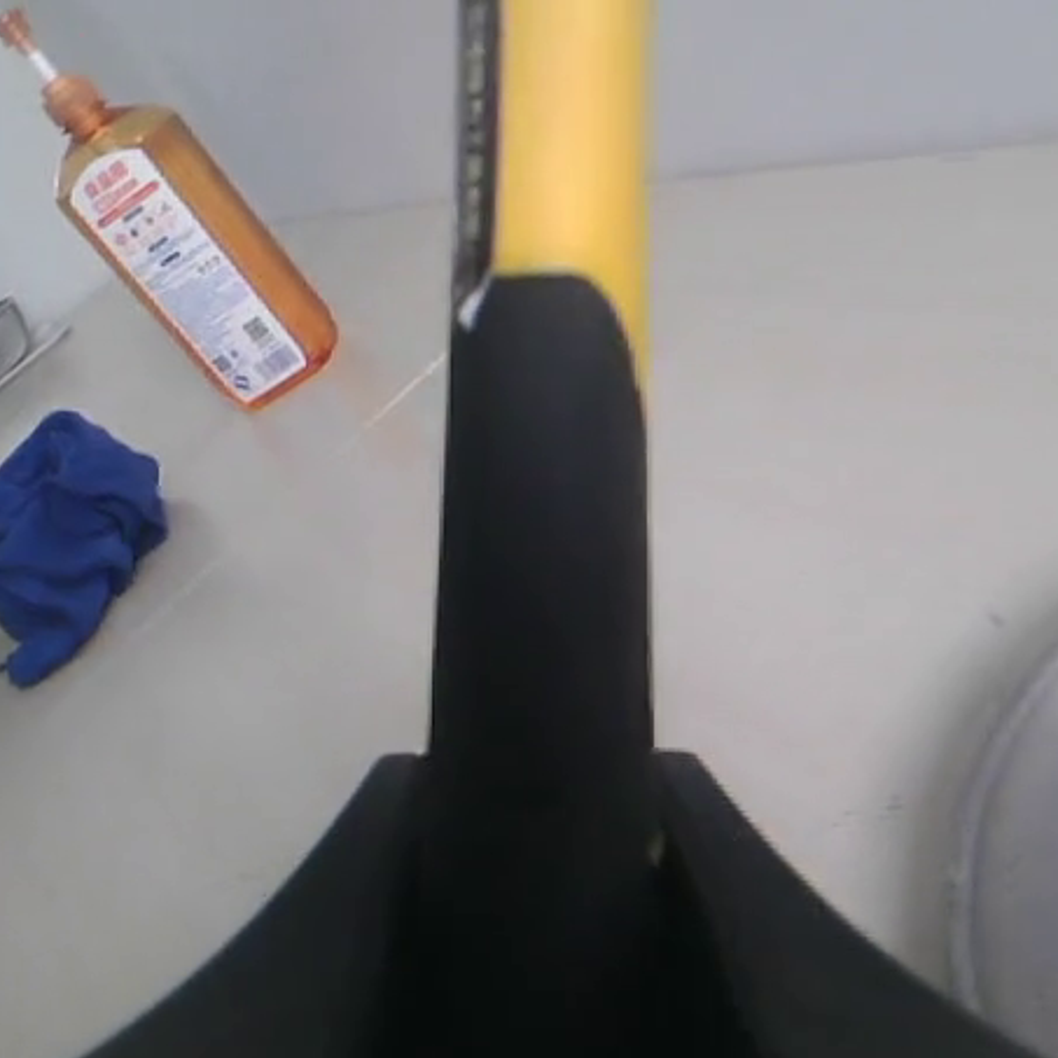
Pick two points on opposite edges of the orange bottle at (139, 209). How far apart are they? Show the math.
Actual size: about 9.9 cm
Edge pixels: (96, 246), (207, 153)
Apparent size = sqrt((207 - 96)^2 + (246 - 153)^2) = 145 px
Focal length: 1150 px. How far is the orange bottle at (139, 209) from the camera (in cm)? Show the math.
Depth = focal length * actual size / apparent size = 1150 * 9.9 / 145 = 78.5 cm
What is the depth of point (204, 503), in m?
0.758
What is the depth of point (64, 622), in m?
0.688
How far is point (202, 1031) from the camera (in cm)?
7.0
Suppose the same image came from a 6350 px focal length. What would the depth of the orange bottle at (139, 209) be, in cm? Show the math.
Depth = focal length * actual size / apparent size = 6350 * 9.9 / 145 = 433.6 cm
